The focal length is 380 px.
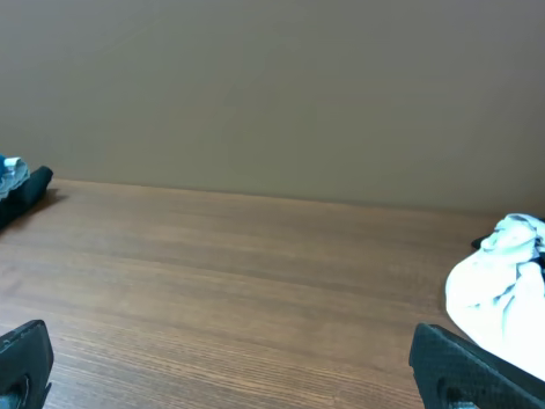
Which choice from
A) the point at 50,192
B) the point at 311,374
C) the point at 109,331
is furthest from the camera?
the point at 50,192

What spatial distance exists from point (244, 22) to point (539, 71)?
39.4cm

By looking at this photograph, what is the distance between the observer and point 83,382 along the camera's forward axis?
298mm

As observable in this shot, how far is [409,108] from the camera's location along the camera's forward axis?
0.56m

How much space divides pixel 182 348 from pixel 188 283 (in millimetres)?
99

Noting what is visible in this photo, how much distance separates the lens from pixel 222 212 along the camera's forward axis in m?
0.59

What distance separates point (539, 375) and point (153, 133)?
59.2 centimetres

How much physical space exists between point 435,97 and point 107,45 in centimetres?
51.1

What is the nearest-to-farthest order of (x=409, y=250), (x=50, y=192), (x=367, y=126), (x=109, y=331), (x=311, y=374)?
(x=311, y=374) → (x=109, y=331) → (x=409, y=250) → (x=367, y=126) → (x=50, y=192)

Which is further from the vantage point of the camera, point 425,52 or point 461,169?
point 461,169

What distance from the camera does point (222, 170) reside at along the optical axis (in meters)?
0.65

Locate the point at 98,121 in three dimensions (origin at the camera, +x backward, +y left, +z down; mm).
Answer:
(-650, 313, -150)

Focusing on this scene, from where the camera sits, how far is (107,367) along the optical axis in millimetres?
314

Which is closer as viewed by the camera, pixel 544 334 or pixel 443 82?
pixel 544 334

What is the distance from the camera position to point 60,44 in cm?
60.0

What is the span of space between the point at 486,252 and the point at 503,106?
0.21 metres

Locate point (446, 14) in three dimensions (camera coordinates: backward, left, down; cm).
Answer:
(-49.6, -22.1, -24.3)

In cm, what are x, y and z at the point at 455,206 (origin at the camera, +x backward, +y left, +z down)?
(-61.0, -28.3, 0.4)

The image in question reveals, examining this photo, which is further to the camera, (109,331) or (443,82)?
(443,82)

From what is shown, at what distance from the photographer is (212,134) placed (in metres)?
0.62

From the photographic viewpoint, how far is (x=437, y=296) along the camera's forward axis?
420 mm

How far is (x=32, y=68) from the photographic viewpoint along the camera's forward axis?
627 millimetres

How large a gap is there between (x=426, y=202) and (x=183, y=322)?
429 millimetres
